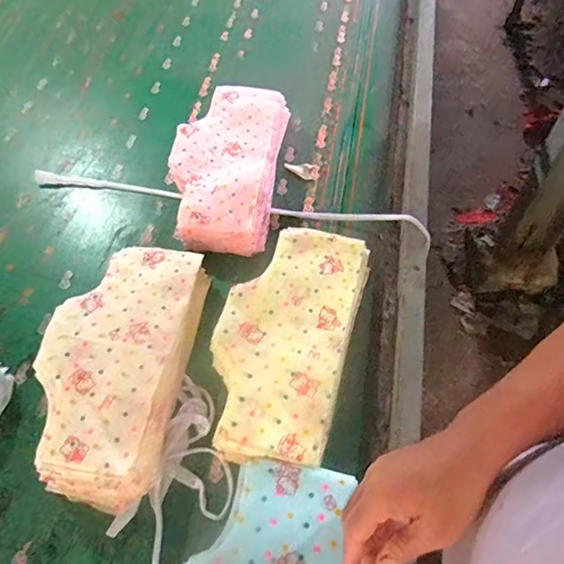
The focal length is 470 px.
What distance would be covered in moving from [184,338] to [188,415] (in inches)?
3.83

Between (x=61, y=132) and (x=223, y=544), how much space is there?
2.672 feet

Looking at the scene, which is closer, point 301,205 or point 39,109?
point 301,205

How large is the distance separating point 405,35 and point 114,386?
97.6cm

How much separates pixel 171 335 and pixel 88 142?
0.52 m

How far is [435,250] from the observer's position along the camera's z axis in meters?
1.77

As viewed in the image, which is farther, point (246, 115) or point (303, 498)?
point (246, 115)

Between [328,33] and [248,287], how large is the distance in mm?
703

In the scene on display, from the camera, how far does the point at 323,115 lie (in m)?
0.88

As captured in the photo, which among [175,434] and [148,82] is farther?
[148,82]

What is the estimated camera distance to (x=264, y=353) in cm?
56.8

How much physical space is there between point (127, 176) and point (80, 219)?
0.12 meters

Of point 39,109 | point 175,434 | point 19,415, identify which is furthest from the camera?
point 39,109

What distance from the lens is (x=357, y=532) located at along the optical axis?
0.39m

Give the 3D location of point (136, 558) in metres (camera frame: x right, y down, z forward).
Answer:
(-0.167, 0.317, 0.535)

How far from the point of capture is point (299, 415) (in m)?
0.53

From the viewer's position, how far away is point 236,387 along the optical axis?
1.793 feet

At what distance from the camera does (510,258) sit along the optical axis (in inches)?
66.24

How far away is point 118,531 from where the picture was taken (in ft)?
1.76

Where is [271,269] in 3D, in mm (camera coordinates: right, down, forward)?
(-15, -17, 632)

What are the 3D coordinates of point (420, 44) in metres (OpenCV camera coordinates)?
(0.302, -0.515, 1.011)

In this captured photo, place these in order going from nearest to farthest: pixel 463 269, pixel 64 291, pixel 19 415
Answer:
1. pixel 19 415
2. pixel 64 291
3. pixel 463 269

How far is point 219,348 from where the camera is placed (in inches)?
22.69
